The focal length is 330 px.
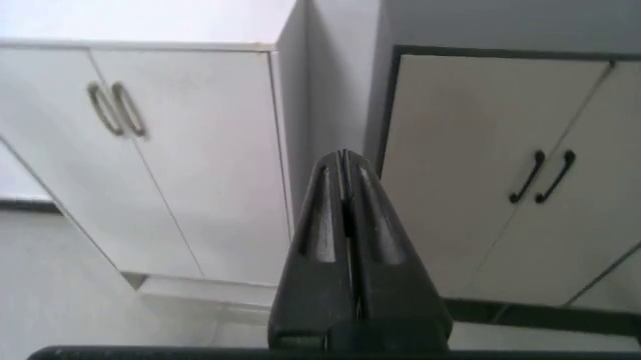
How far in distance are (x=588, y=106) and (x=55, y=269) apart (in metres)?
1.478

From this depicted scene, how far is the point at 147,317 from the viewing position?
0.993m

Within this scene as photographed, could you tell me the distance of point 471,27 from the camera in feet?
1.753

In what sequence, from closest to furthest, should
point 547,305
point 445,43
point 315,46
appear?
point 445,43, point 315,46, point 547,305

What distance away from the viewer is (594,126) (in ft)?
1.852

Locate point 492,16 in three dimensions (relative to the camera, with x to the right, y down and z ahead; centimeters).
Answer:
(30.5, -28.3, 56.9)

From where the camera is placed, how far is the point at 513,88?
51.7 centimetres

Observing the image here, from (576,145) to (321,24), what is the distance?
56.4cm

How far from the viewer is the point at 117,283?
1053 millimetres

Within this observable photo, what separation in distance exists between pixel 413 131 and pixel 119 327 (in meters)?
1.007

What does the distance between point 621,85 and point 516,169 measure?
8.10 inches

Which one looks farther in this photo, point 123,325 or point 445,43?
point 123,325

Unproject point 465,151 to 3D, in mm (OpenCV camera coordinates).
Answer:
(277, -50, 615)

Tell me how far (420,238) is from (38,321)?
3.740 ft

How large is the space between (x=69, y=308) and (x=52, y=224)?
35.1 centimetres

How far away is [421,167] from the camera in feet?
2.126

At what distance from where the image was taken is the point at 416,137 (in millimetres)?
590

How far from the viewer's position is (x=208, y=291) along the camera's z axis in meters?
1.047

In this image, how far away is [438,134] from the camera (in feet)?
1.925

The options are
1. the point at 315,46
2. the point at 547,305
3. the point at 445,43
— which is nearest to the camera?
the point at 445,43

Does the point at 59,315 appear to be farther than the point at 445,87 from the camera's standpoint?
Yes

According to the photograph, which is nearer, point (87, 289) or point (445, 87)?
point (445, 87)

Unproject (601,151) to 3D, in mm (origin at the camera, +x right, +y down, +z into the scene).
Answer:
(525, -49, 601)
